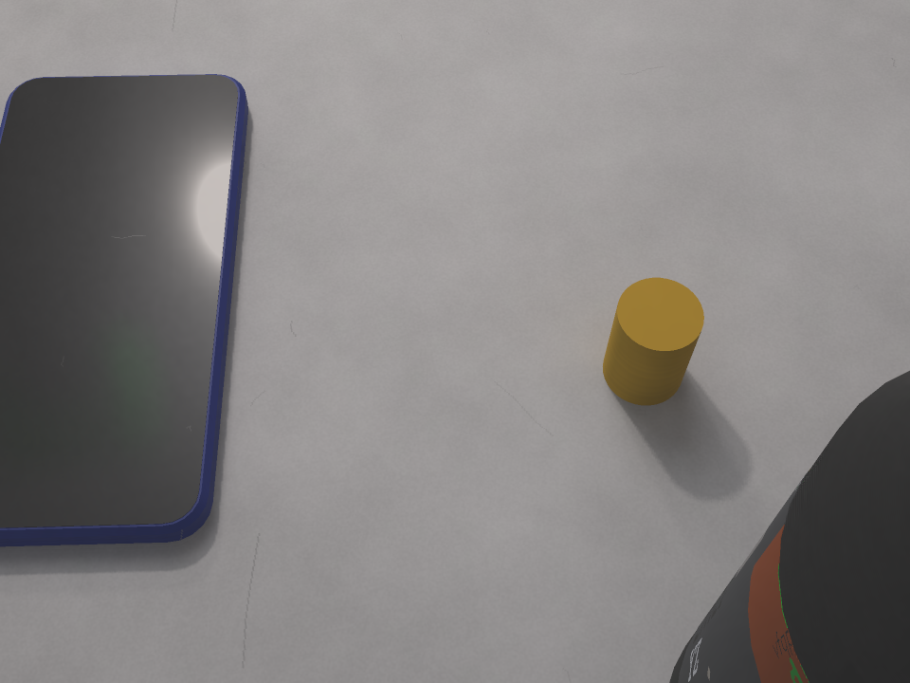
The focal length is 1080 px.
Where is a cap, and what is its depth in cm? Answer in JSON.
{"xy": [652, 341], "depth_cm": 24.9}
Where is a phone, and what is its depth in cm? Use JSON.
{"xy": [115, 303], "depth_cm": 27.6}
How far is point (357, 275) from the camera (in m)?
0.291
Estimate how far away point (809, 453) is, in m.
0.265
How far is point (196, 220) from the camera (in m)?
0.289
